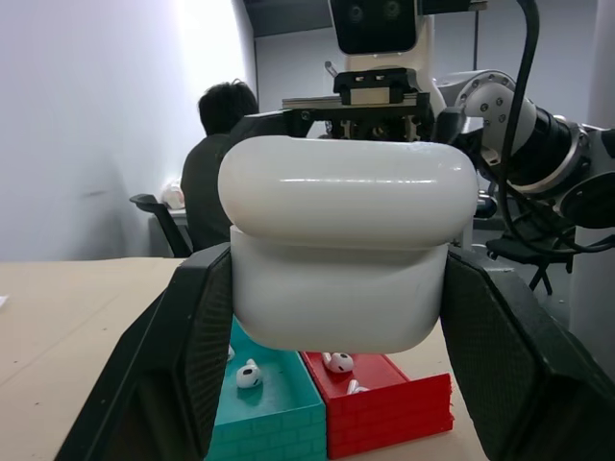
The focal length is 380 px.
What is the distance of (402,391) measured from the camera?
0.22m

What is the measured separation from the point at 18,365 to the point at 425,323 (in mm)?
377

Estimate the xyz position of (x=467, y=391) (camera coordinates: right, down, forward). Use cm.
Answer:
(3.4, 3.3, 7.8)

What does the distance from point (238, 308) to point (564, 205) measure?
29.7 cm

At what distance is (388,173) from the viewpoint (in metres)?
0.08

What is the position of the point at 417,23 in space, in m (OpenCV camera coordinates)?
(0.050, -0.094, 0.164)

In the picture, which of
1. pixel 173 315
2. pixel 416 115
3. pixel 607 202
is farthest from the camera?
pixel 607 202

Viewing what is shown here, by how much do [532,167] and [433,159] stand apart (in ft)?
0.81

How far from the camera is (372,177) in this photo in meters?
0.08

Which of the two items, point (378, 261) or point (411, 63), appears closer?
point (378, 261)

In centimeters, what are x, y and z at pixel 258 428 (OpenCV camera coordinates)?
(-2.4, 10.0, 19.3)

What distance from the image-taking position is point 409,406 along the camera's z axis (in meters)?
0.22

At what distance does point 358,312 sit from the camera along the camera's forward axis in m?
0.09

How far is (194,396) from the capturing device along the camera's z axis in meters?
0.07

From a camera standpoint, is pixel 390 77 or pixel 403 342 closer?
pixel 403 342

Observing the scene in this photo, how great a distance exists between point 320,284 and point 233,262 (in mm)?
23

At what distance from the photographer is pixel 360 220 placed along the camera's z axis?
0.08 metres

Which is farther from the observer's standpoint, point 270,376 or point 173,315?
point 270,376

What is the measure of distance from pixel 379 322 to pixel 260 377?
226 mm

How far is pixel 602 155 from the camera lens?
26.9 cm

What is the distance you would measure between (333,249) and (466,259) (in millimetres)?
30

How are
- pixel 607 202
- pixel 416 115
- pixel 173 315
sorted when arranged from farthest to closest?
pixel 607 202 → pixel 416 115 → pixel 173 315

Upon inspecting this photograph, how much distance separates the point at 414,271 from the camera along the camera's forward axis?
3.31 inches
